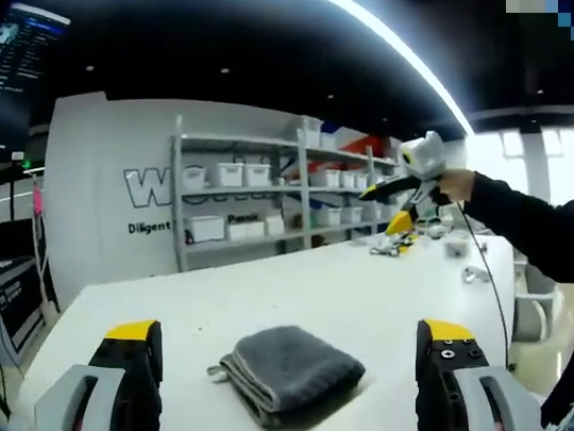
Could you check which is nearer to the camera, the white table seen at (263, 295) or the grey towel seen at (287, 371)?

grey towel

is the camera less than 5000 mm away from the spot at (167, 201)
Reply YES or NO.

YES

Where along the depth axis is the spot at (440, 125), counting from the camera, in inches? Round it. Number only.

161

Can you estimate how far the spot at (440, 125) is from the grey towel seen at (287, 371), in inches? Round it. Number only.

227

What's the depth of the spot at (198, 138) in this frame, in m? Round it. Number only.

2.10

